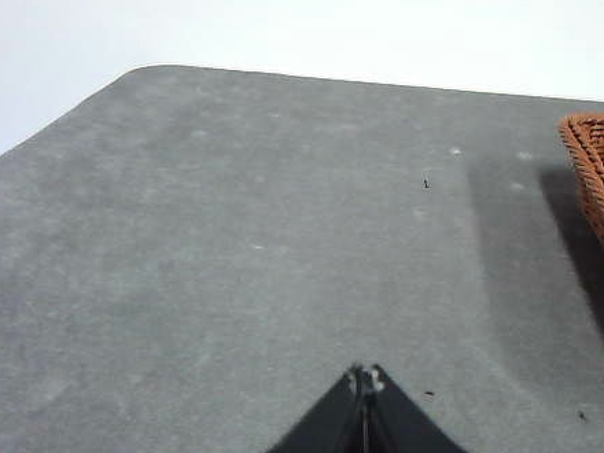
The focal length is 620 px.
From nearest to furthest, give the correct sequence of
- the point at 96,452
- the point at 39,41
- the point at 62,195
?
1. the point at 96,452
2. the point at 62,195
3. the point at 39,41

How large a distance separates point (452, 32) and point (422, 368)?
49.7 centimetres

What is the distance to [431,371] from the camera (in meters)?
0.305

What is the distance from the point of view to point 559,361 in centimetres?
31.1

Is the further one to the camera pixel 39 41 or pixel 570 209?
pixel 39 41

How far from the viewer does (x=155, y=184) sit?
478 mm

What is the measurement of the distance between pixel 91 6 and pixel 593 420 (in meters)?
0.677

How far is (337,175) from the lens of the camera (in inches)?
19.84

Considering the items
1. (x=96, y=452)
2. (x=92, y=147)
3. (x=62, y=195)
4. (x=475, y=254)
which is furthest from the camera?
(x=92, y=147)

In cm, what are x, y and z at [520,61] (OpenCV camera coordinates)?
(24.9, -18.9, 70.2)

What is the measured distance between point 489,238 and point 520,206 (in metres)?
0.062

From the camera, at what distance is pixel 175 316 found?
1.112ft

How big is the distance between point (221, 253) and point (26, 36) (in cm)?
50.6

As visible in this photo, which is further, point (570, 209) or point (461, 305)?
point (570, 209)

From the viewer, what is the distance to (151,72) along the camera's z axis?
75.8 centimetres

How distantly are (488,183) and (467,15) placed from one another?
27.3 cm

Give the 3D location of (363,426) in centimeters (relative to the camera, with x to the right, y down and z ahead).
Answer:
(1.1, 3.7, 11.2)

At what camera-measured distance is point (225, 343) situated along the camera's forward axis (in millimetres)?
320

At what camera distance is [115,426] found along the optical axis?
0.896ft

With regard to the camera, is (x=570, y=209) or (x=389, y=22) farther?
(x=389, y=22)

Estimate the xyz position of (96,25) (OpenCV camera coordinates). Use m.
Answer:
(-0.228, -0.225, 0.745)

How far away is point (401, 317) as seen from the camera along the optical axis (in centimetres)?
34.1
